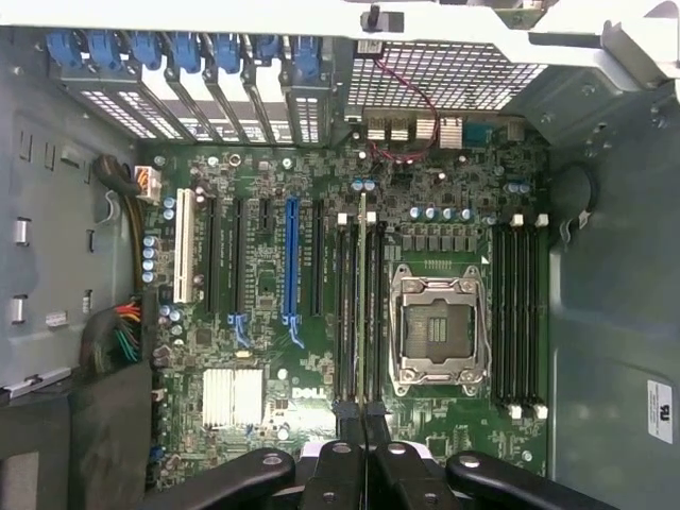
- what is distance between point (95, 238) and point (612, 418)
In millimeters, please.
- About 354 mm
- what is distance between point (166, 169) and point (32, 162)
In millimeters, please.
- About 121 mm
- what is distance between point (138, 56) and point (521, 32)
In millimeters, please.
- About 193 mm
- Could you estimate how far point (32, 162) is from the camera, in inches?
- About 8.3 in
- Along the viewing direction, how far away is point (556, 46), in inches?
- About 8.1 in
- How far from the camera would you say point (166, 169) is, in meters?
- About 0.329 m
